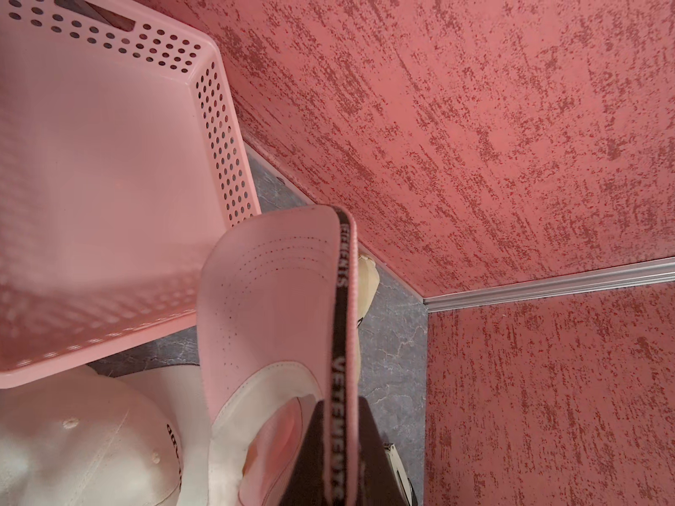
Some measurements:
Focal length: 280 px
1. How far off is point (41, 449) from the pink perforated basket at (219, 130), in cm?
roughly 35.4cm
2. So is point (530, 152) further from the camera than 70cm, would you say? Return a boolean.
false
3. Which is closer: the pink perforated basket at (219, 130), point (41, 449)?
That would be point (41, 449).
